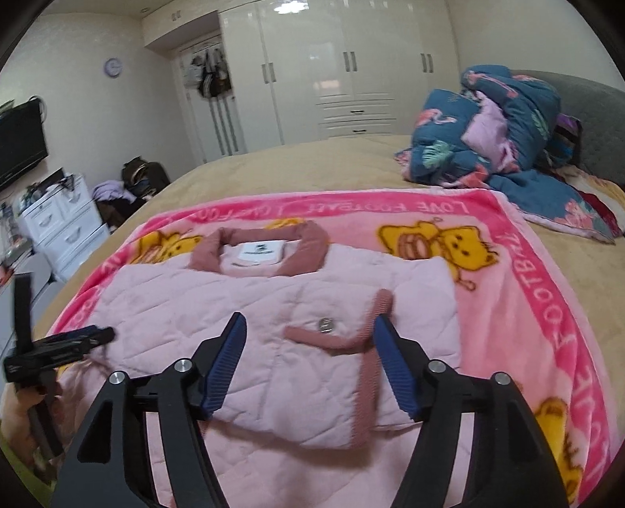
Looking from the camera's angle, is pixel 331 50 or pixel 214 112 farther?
pixel 214 112

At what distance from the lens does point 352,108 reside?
2063 millimetres

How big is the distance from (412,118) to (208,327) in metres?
2.60

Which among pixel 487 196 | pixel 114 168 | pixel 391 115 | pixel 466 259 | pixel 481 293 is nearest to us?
pixel 481 293

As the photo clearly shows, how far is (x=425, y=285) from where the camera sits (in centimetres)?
24.5

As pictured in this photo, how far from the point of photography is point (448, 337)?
0.644 feet

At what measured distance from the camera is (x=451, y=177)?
599 millimetres

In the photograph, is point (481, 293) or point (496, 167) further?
point (496, 167)

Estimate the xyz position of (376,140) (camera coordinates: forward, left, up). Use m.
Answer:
(1.261, -0.370, 0.655)

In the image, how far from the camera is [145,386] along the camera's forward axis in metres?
0.06

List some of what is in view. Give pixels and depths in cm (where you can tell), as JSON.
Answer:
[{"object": "pink quilted jacket", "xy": [272, 297], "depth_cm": 23.4}, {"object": "pink cartoon blanket", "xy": [521, 282]}, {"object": "blue patterned quilt", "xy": [489, 127], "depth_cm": 54.7}, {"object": "tan bed", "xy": [312, 166], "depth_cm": 93.4}]

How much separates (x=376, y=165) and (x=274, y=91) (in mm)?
1793

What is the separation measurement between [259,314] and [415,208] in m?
0.43

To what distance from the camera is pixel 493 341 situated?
0.695ft

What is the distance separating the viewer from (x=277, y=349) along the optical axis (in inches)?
7.79

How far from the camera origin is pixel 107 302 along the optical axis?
277 millimetres

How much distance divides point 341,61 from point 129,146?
222.6 cm

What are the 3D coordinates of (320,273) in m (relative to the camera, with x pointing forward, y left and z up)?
(0.292, -0.010, -0.024)
